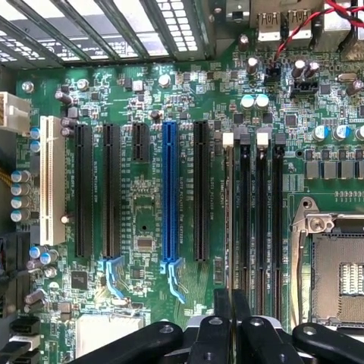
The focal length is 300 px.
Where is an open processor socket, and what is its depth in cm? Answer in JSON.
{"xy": [354, 277], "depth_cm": 18.7}
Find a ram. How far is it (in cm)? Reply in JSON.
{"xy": [227, 205], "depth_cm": 19.7}
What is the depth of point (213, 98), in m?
0.20
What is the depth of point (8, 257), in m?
0.19
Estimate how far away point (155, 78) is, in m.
0.20
